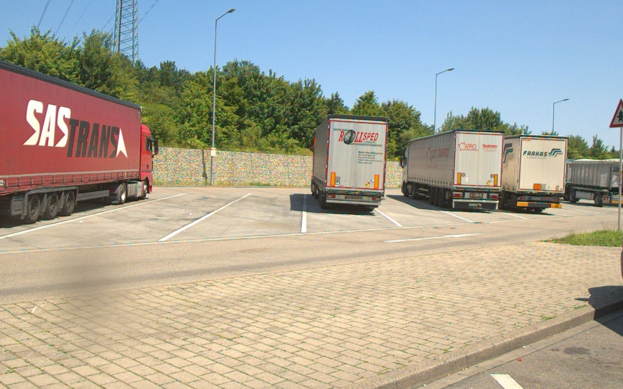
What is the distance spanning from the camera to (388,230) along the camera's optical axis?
2063cm

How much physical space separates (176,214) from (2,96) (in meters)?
8.45

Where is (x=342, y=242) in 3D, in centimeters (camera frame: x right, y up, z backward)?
(76, -114, -1566)

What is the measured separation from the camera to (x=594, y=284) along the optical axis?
925cm

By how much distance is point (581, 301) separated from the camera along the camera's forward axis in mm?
7933

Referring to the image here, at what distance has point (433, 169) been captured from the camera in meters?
36.6

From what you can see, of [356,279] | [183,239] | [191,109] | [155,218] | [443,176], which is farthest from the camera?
[191,109]

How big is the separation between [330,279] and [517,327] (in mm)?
3028

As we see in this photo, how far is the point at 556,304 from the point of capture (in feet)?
25.1

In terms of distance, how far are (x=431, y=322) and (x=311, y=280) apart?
2.49 meters

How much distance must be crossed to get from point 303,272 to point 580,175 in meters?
45.6

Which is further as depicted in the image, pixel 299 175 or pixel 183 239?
pixel 299 175

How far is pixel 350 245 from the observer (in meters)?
15.0

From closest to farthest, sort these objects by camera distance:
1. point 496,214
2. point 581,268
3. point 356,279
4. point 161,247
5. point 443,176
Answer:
1. point 356,279
2. point 581,268
3. point 161,247
4. point 496,214
5. point 443,176

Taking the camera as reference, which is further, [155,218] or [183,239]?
[155,218]

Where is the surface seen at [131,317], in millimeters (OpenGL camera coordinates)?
(-1774, -1158, -6252)

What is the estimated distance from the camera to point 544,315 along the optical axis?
23.2 feet

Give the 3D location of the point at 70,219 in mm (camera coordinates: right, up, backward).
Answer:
(-7398, -723, -19438)

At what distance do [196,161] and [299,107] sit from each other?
588 inches

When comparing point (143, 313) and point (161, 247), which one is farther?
point (161, 247)

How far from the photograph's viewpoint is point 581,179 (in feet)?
163

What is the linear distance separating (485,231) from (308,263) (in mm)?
10250

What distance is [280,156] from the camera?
54059mm
